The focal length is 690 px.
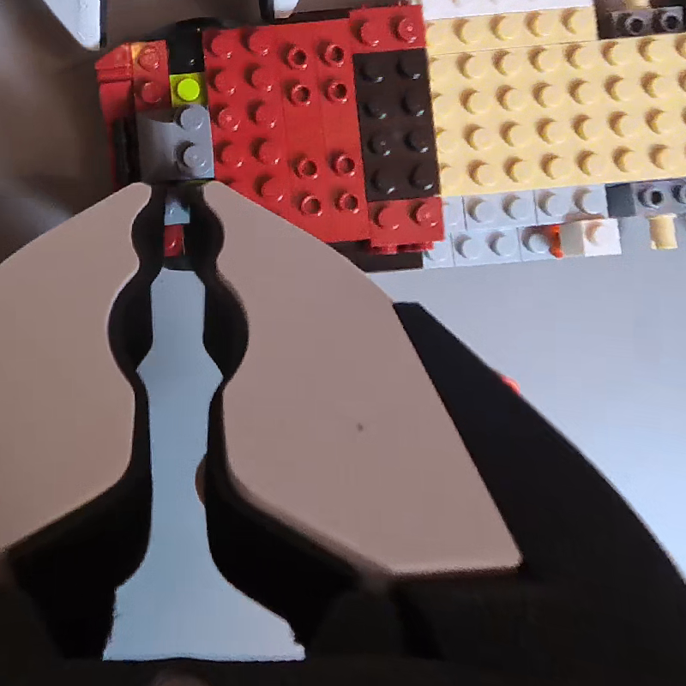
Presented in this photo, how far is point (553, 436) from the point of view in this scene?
0.282 feet

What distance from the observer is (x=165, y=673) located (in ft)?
0.181

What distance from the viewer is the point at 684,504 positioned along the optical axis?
202 millimetres

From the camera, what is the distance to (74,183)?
16.1 centimetres

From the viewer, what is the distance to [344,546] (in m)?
0.070

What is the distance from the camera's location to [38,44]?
0.154 meters
